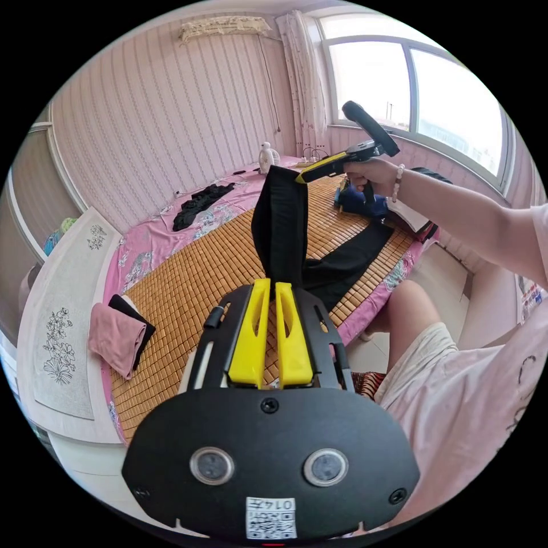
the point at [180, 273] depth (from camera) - 96.6 cm
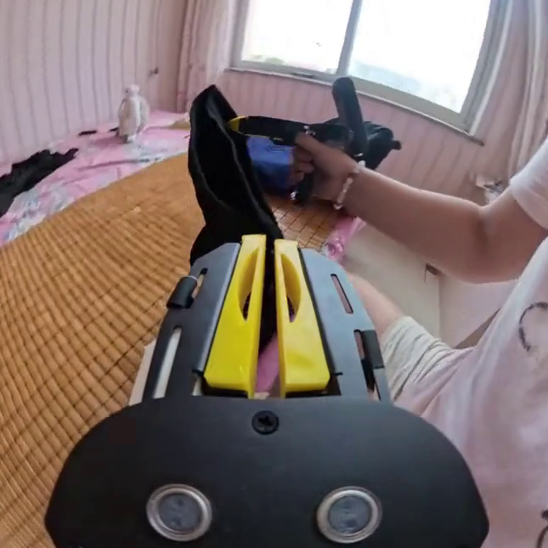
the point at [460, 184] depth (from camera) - 167.7 cm
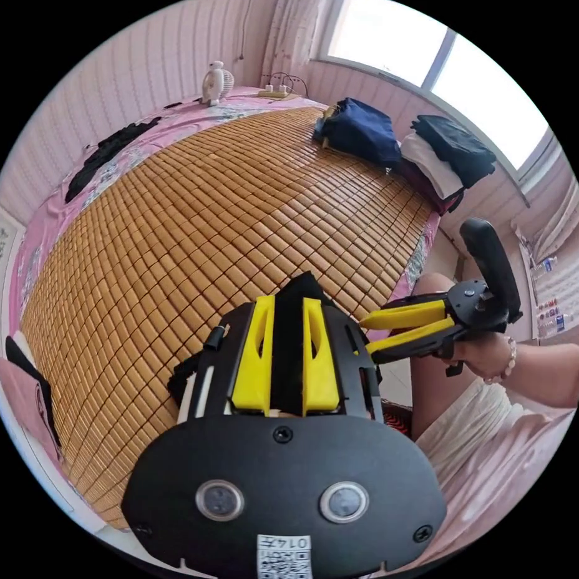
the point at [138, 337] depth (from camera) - 29.1 cm
